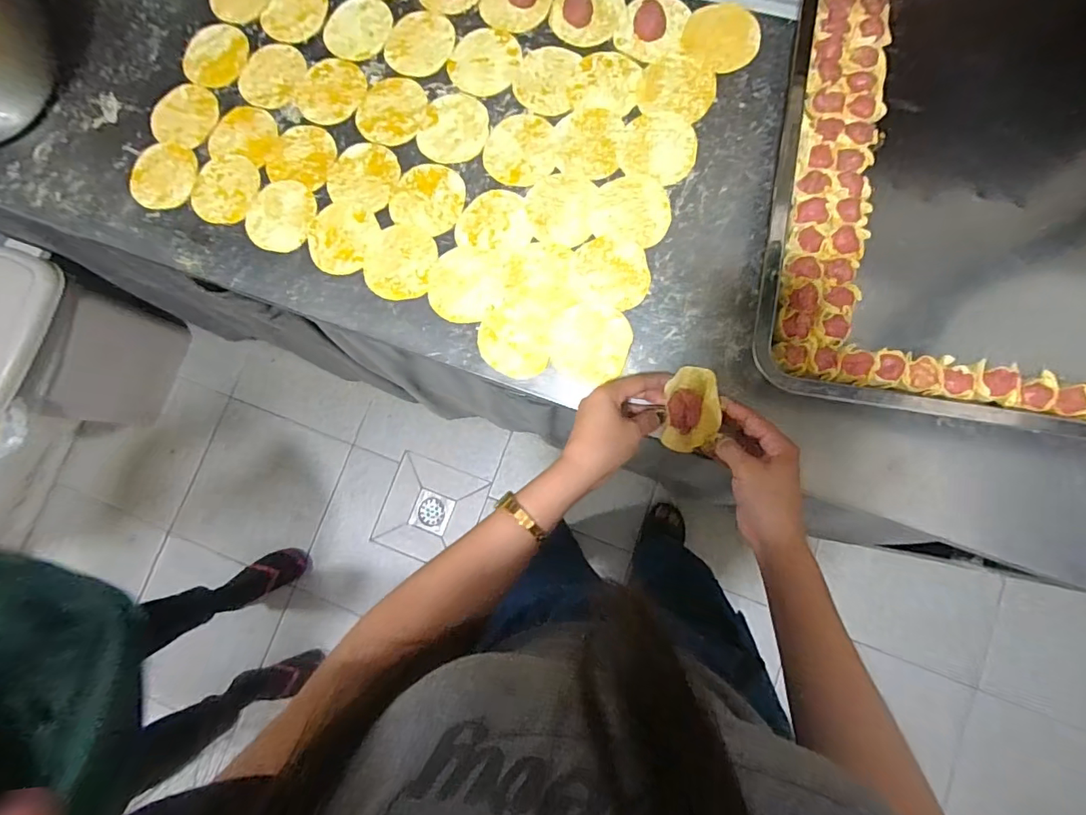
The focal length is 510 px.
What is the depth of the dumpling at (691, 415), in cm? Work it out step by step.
Opposite edges: (691, 366), (691, 453)
Physical size ≈ 8.2 cm
Size in the image = 453 - 366 = 87 px
Depth = focal length · physical size / size in the image = 510 · 8.2 / 87 = 48.1 cm
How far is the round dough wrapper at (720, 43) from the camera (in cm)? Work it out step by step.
Opposite edges: (680, 38), (761, 38)
Physical size ≈ 9.0 cm
Size in the image = 761 - 680 = 81 px
Depth = focal length · physical size / size in the image = 510 · 9.0 / 81 = 56.7 cm
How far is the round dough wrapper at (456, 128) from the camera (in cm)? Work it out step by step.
Opposite edges: (417, 132), (489, 132)
Physical size ≈ 8.2 cm
Size in the image = 489 - 417 = 72 px
Depth = focal length · physical size / size in the image = 510 · 8.2 / 72 = 58.1 cm
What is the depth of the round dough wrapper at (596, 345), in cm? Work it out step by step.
Opposite edges: (591, 303), (591, 388)
Physical size ≈ 8.7 cm
Size in the image = 388 - 303 = 85 px
Depth = focal length · physical size / size in the image = 510 · 8.7 / 85 = 52.2 cm
